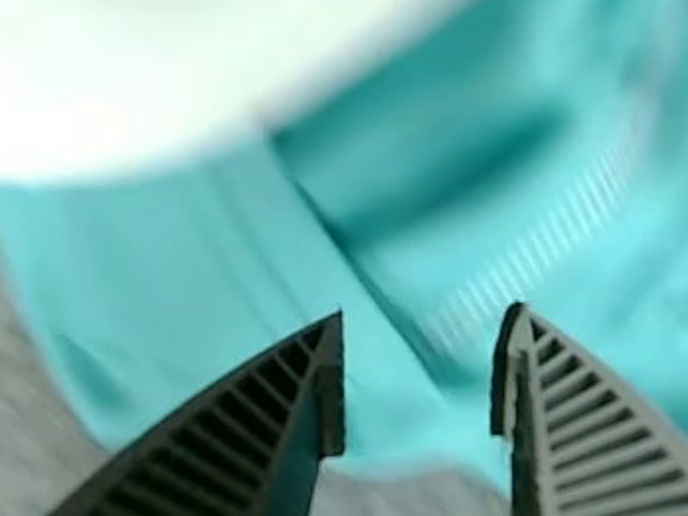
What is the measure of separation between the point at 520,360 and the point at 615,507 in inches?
1.16

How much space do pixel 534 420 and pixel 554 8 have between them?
0.081 metres

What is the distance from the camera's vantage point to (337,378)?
12.2cm

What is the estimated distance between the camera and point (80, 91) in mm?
153

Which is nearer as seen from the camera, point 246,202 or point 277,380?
point 277,380

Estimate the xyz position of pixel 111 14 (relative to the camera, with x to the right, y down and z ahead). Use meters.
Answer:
(-0.038, -0.040, 0.148)

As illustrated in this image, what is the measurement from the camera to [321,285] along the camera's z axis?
0.533 ft

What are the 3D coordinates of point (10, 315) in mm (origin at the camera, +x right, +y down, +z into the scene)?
(-68, 11, 187)

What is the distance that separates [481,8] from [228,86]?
4.6 cm

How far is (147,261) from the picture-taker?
168mm

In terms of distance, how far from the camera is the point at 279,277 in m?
0.162

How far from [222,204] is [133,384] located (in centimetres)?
3.9

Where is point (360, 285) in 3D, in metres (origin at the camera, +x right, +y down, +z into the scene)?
(0.003, 0.005, 0.163)

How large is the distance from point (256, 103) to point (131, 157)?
2.4 cm

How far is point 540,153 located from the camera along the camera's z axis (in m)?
0.159

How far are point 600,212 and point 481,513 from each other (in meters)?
0.073

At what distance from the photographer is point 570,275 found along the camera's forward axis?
0.538 feet

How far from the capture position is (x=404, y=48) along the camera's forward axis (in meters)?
0.156

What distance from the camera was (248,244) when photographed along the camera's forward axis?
0.163 meters

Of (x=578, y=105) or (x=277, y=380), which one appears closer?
(x=277, y=380)
